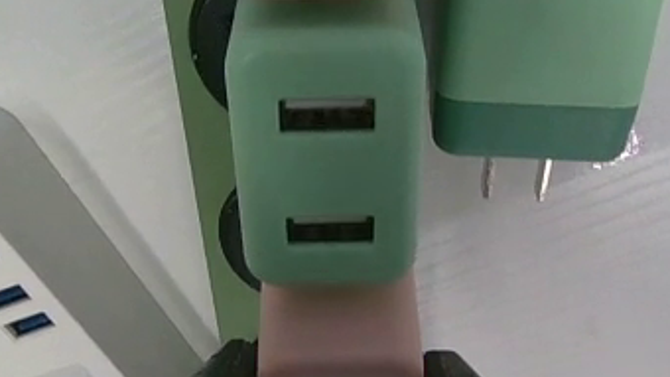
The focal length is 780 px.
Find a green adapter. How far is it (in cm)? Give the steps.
Location: (324, 74)
Edge pixels: (232, 142), (421, 137)
Size in the image = √((421 − 232)² + (142 − 137)²) = 189 px
Real size ≈ 2.5 cm
Depth = focal length × real size / size in the image = 780 × 2.5 / 189 = 10.3 cm
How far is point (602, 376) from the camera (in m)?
0.24
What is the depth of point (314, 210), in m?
0.11
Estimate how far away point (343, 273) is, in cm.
11.2
